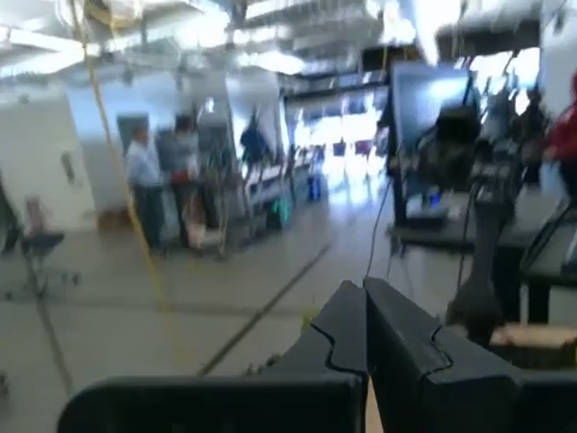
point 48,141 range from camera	5.38 metres
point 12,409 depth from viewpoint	2.39 metres
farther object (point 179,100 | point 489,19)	point 179,100
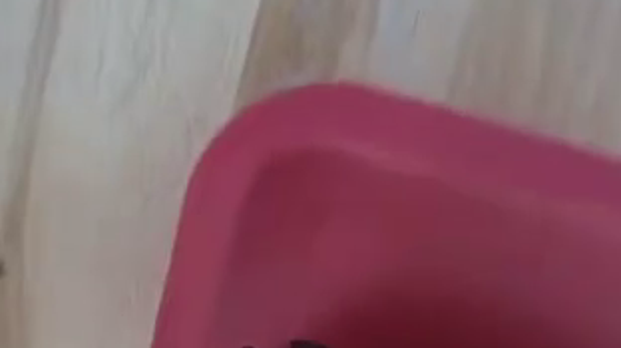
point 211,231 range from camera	0.15 metres
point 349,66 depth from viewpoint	0.15 metres
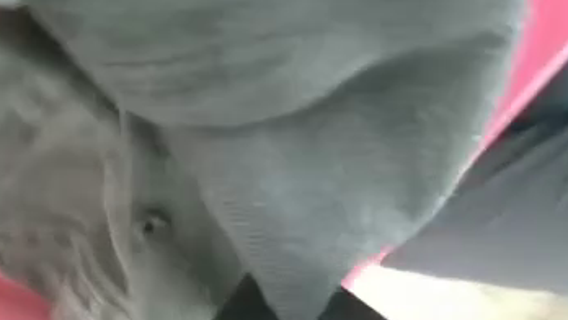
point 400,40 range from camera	0.09 metres
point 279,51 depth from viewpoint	0.08 metres
